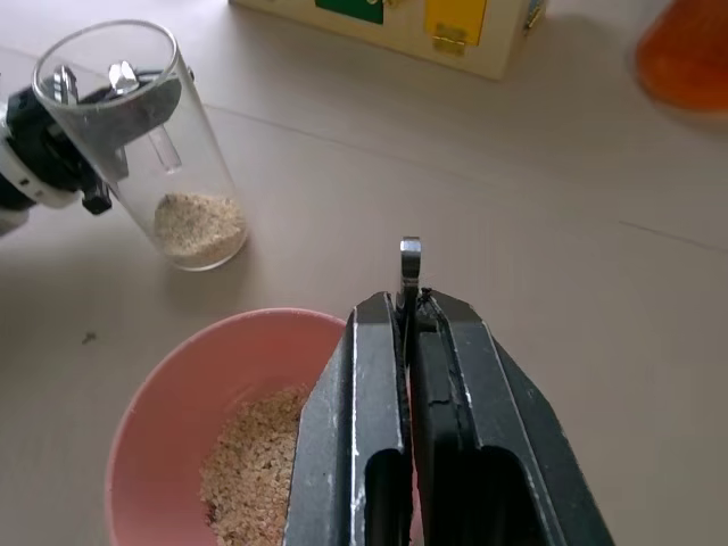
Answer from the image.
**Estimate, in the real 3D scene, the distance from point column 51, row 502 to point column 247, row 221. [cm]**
about 19.9 centimetres

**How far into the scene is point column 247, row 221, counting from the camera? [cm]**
about 32.8 centimetres

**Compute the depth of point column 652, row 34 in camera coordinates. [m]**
about 0.344 metres

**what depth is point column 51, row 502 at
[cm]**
about 24.1 centimetres

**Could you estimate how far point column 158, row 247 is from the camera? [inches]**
about 11.7 inches

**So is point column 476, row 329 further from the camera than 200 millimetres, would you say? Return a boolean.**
false

